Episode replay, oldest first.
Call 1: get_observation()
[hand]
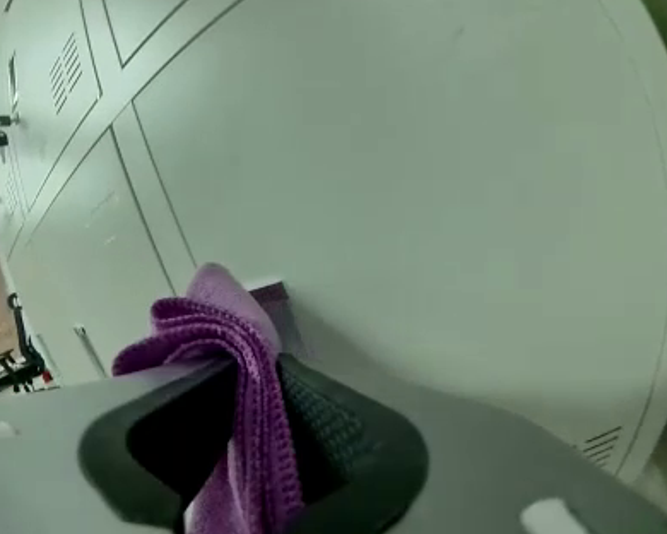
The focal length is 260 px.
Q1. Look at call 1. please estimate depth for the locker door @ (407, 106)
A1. 3.9 inches

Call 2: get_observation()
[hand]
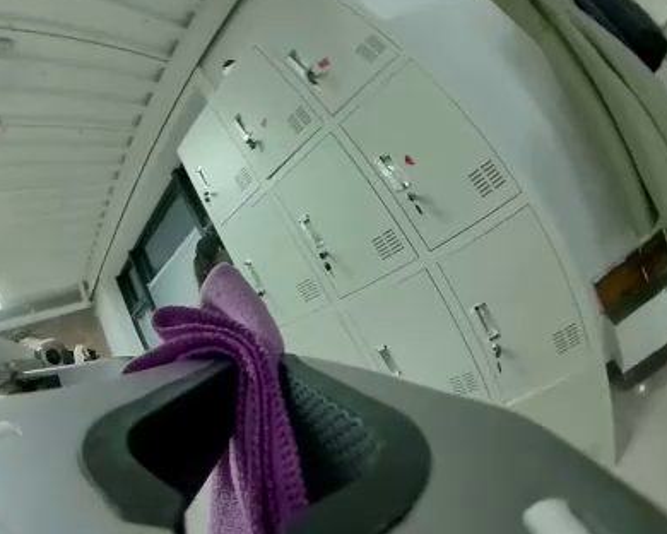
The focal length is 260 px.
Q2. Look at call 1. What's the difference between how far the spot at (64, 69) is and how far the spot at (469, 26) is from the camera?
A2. 1.3 inches

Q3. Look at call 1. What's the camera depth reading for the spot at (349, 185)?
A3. 4.5 inches

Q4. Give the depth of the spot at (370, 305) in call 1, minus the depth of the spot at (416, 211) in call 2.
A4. -21.1 inches

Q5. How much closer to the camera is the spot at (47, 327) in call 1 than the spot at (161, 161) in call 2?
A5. 62.4 inches

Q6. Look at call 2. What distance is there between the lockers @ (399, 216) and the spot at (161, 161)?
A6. 87.9 inches

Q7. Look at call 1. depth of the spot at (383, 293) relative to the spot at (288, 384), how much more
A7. 1.4 inches

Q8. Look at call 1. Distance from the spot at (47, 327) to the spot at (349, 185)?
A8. 21.8 inches

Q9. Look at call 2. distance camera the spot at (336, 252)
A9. 30.9 inches

